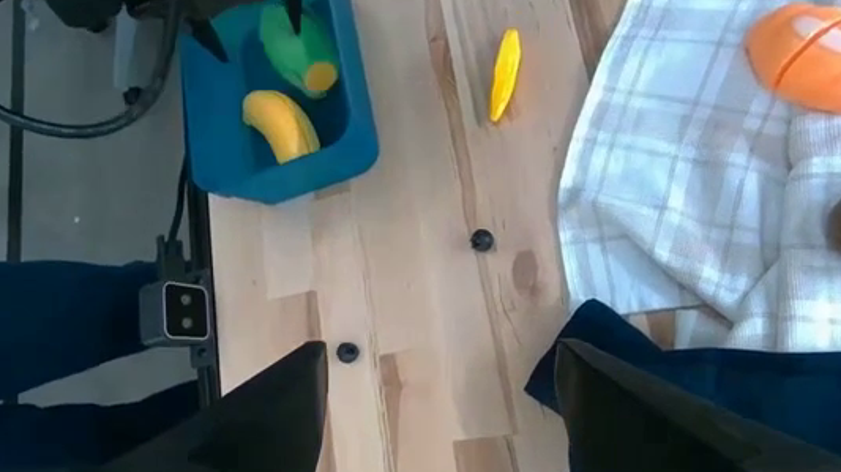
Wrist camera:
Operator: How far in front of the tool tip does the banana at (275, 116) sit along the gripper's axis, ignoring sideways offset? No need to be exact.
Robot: 304 millimeters
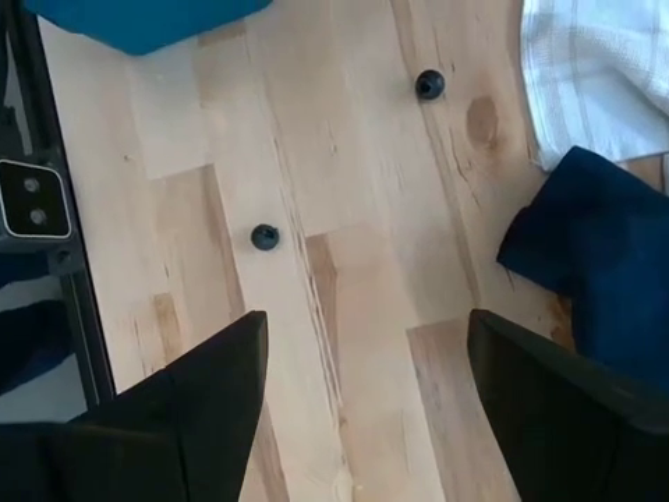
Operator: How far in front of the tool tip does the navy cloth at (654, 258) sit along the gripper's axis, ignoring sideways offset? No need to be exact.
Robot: 81 millimeters
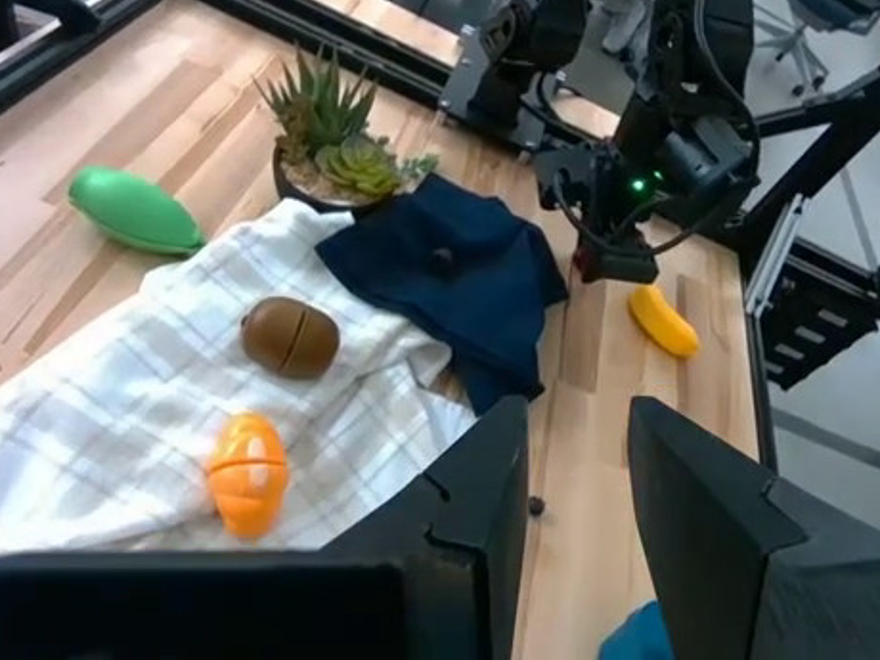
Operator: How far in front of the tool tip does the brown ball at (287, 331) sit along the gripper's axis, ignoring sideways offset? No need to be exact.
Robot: 300 millimeters
